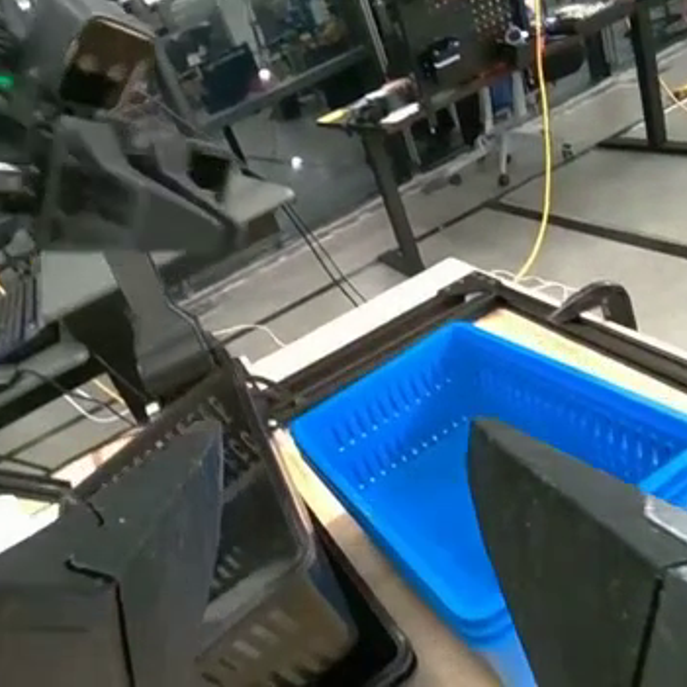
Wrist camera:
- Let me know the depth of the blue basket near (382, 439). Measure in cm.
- Roughly 34.4 centimetres.
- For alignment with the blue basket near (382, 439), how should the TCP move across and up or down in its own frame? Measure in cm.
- Right: 3.8 centimetres / down: 11.8 centimetres.
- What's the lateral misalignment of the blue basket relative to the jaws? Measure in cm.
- Right: 3.8 centimetres.
